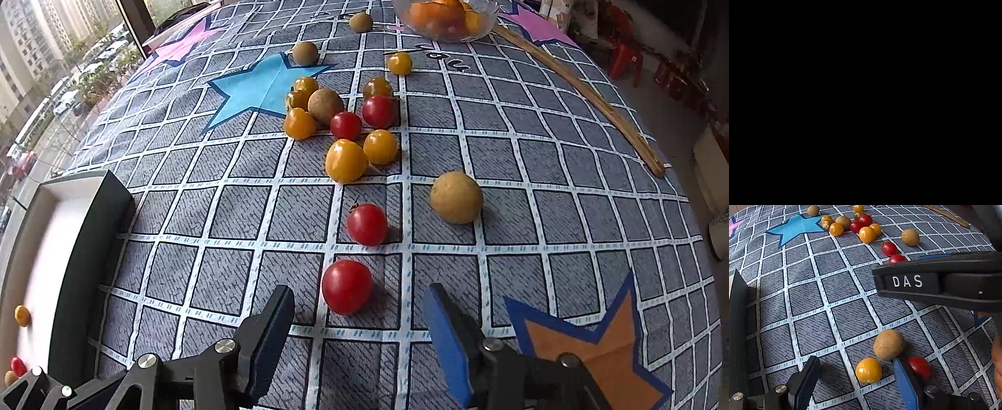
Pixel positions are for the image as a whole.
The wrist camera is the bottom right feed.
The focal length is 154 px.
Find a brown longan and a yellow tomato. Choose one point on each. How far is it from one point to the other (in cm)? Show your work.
Brown longan: at (888, 344), depth ≈ 11.3 cm
Yellow tomato: at (868, 370), depth ≈ 10.7 cm
Gap across the image ≈ 2.4 cm
Depth gap = 11.3 - 10.7 = 0.6 cm
Straight-line distance = sqrt(gap across the image^2 + depth gap^2) = sqrt(2.4^2 + 0.6^2) = 2.5 cm
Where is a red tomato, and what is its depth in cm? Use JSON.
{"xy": [920, 367], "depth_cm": 9.5}
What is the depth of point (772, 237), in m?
0.23
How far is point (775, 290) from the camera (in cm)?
16.4
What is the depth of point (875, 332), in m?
0.14
